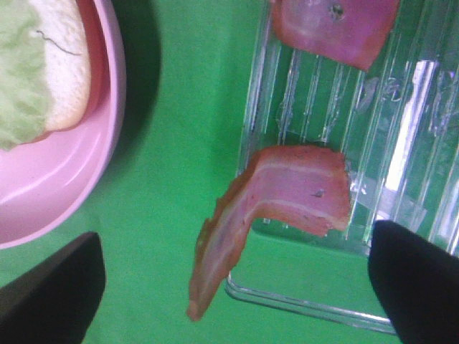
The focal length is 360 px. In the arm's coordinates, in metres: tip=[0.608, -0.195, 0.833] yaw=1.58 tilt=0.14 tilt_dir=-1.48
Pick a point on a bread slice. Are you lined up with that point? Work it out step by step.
Bread slice: pixel (61, 29)
Spot straight below the gripper: (234, 227)
Gap right in the picture ≈ -0.091 m
Gap up in the picture ≈ 0.066 m
Picture right, in the arm's axes = (cos(yaw), sin(yaw)) = (cos(1.58), sin(1.58)) = (-0.009, 1.000)
Picture up, in the arm's axes = (-sin(yaw), cos(yaw)) = (-1.000, -0.009)
Move = gap right × picture right + gap up × picture up = -0.091 × (-0.009, 1.000) + 0.066 × (-1.000, -0.009) = (-0.065, -0.092) m
Target = tip + move = (0.608, -0.195) + (-0.065, -0.092) = (0.543, -0.287) m
Distance to move = √((-0.065)² + (-0.092)²) = 0.113 m
Lined up (within 0.02 m)? 0.113 ≥ 0.02, so no
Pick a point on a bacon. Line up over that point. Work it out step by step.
Bacon: pixel (346, 31)
Spot straight below the gripper: (234, 227)
Gap right in the picture ≈ 0.045 m
Gap up in the picture ≈ 0.068 m
Picture right, in the arm's axes = (cos(yaw), sin(yaw)) = (cos(1.58), sin(1.58)) = (-0.009, 1.000)
Picture up, in the arm's axes = (-sin(yaw), cos(yaw)) = (-1.000, -0.009)
Move = gap right × picture right + gap up × picture up = 0.045 × (-0.009, 1.000) + 0.068 × (-1.000, -0.009) = (-0.068, 0.044) m
Target = tip + move = (0.608, -0.195) + (-0.068, 0.044) = (0.540, -0.151) m
Distance to move = √((-0.068)² + 0.044²) = 0.081 m
Lined up already (within 0.02 m)? 0.081 ≥ 0.02, so no
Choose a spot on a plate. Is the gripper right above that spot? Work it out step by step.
Plate: pixel (50, 175)
Spot straight below the gripper: (234, 227)
Gap right in the picture ≈ -0.116 m
Gap up in the picture ≈ -0.017 m (as if seen from straight overhead; perspective puts the point's pixel above the landing spot)
Picture right, in the arm's axes = (cos(yaw), sin(yaw)) = (cos(1.58), sin(1.58)) = (-0.009, 1.000)
Picture up, in the arm's axes = (-sin(yaw), cos(yaw)) = (-1.000, -0.009)
Move = gap right × picture right + gap up × picture up = -0.116 × (-0.009, 1.000) + (-0.017) × (-1.000, -0.009) = (0.018, -0.116) m
Target = tip + move = (0.608, -0.195) + (0.018, -0.116) = (0.626, -0.311) m
Distance to move = √(0.018² + (-0.116)²) = 0.117 m
Lined up (within 0.02 m)? 0.117 ≥ 0.02, so no
